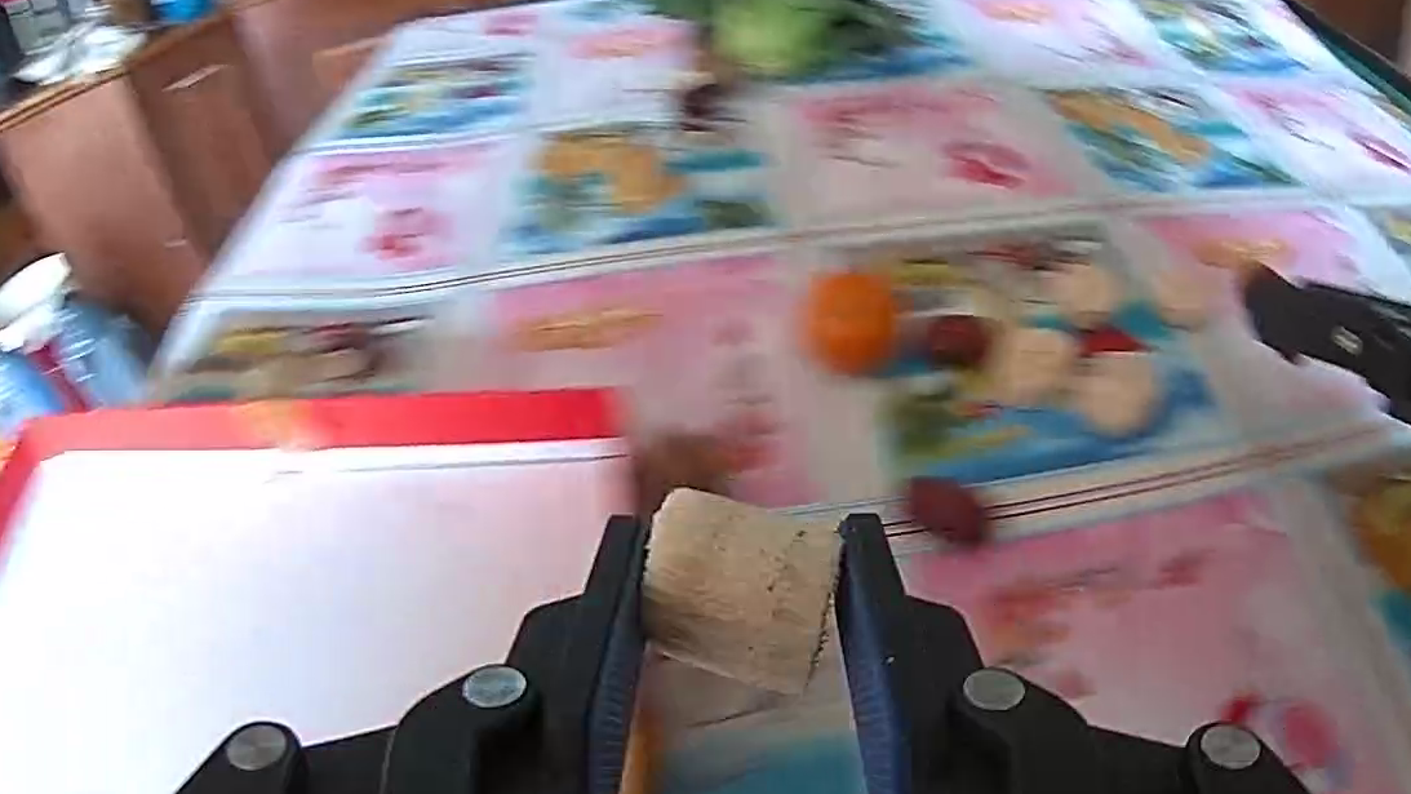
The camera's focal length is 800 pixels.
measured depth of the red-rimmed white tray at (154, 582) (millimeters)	199
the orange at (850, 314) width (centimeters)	2.9
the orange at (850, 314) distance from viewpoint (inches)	9.7
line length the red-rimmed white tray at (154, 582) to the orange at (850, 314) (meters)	0.246
